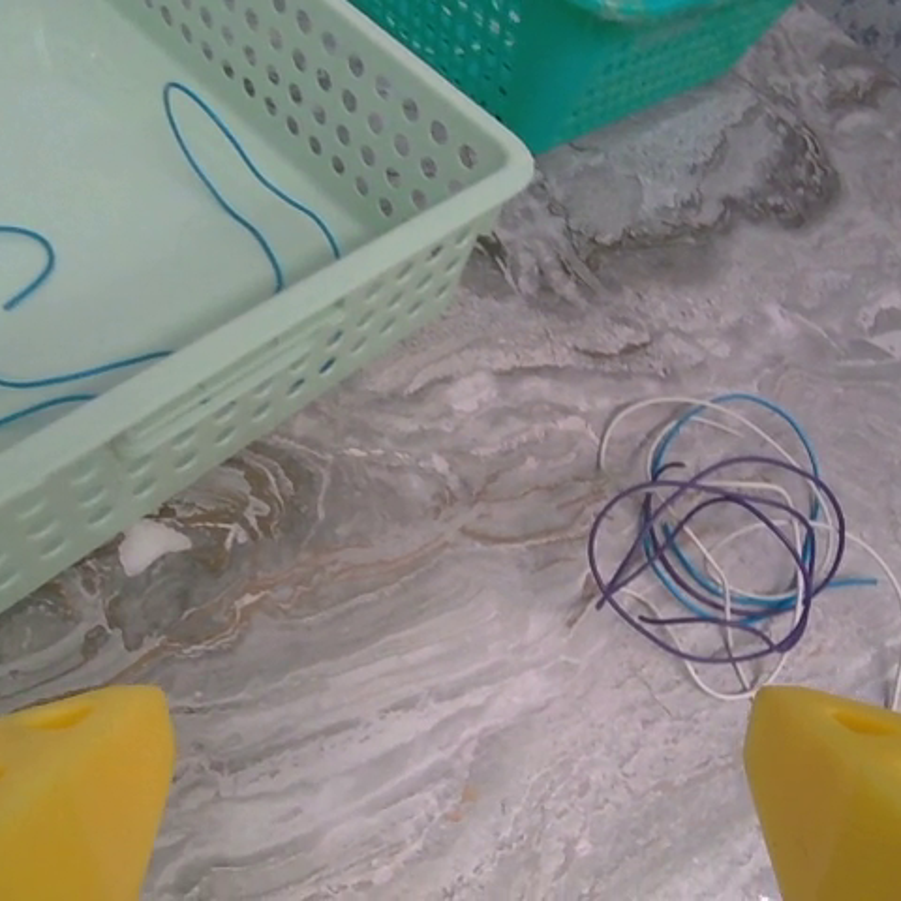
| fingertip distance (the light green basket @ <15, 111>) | 341 millimetres. |
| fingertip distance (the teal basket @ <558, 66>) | 299 millimetres. |
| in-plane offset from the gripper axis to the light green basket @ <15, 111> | 190 millimetres to the left; 69 millimetres up. |
